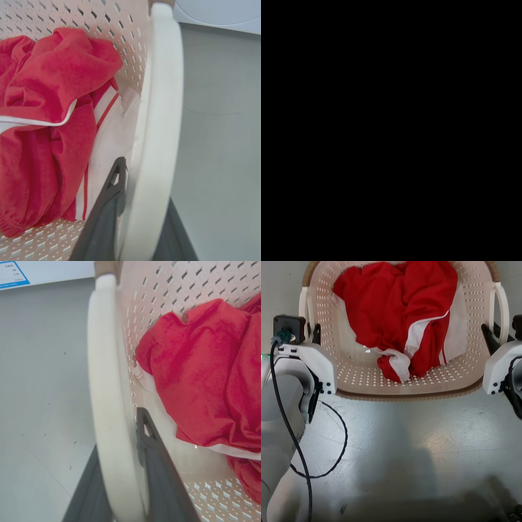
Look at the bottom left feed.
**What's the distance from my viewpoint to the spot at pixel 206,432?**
I'd say 18.5 cm.

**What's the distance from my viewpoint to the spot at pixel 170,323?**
I'd say 18.4 cm.

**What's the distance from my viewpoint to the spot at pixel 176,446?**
I'd say 20.6 cm.

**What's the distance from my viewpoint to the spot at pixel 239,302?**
I'd say 18.5 cm.

